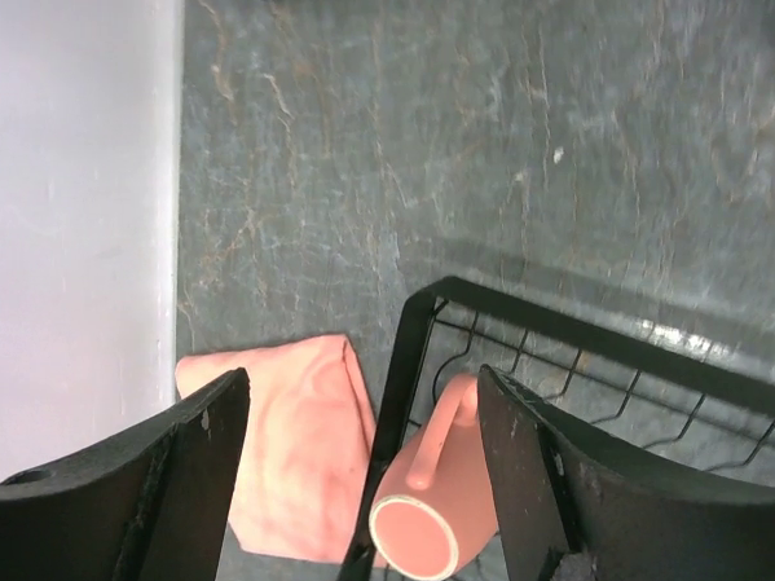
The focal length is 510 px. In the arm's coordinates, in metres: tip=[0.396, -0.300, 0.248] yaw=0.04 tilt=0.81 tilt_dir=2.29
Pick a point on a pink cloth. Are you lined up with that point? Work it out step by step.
Pink cloth: at (311, 430)
Where the gripper would land if lowered straight down: (559, 257)
Gap right in the image ~ -0.198 m
Gap up in the image ~ -0.174 m
Image right, in the arm's axes = (cos(yaw), sin(yaw)) = (cos(0.04), sin(0.04)) = (0.999, 0.040)
Image up, in the arm's axes = (-sin(yaw), cos(yaw)) = (-0.040, 0.999)
Move = gap right * image right + gap up * image up = -0.198 * (0.999, 0.040) + (-0.174) * (-0.040, 0.999) = (-0.191, -0.182) m
Goal = tip + move = (0.396, -0.300) + (-0.191, -0.182) = (0.205, -0.482) m
Distance to move = sqrt((-0.191)**2 + (-0.182)**2) = 0.264 m
Lined up (within 0.02 m)? 0.264 >= 0.02, so no
